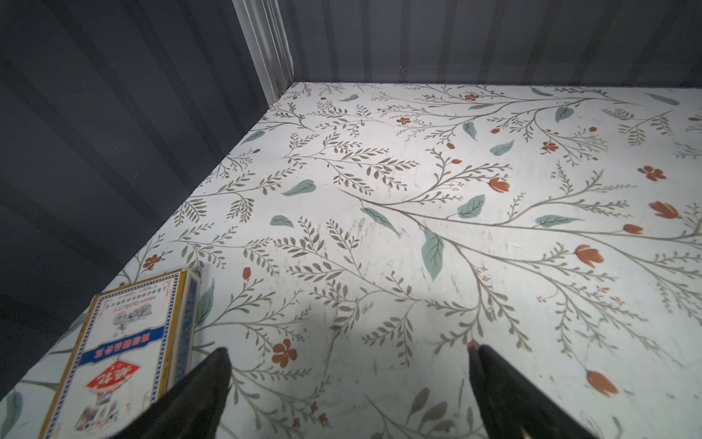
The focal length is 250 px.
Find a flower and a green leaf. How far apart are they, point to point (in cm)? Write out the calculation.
Flower: pixel (588, 255), depth ≈ 16.0 cm
Green leaf: pixel (432, 249), depth ≈ 17.6 cm
Gap across the image ≈ 9.6 cm
Depth gap = 17.6 − 16.0 = 1.6 cm
Distance = √(gap across the image² + depth gap²) = √(9.6² + 1.6²) = 9.7 cm
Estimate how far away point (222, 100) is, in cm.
33.9
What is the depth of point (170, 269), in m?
0.191
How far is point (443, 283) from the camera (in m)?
0.160
